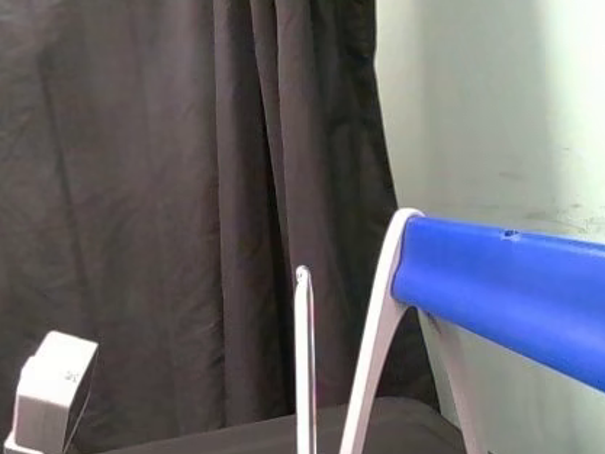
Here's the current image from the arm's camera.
does the spot at pixel (466, 200) sit further than 200 centimetres away from the lens
Return a boolean.
false

I need to know: is the spot at pixel (180, 184) over 51 centimetres from the camera? Return a boolean.
true

Give the depth of the spot at pixel (195, 405) relative to the camera. (Unit: cm) Tell me briefly.
Roughly 112.6 centimetres from the viewpoint.

What depth does the camera see the spot at pixel (142, 13) at? (Unit: cm) Tell me briefly.
I'd estimate 112.1 centimetres.

What is the depth value of the spot at pixel (301, 215)? (Unit: cm) Tell me briefly.
Roughly 93.0 centimetres from the viewpoint.

I want to know how far the spot at pixel (102, 36) is from the camera. (Unit: cm) Tell me briefly.
113.1 centimetres, roughly.

Depth to the spot at pixel (99, 263), please. (Unit: cm) Tell me briefly.
117.6 centimetres or so.

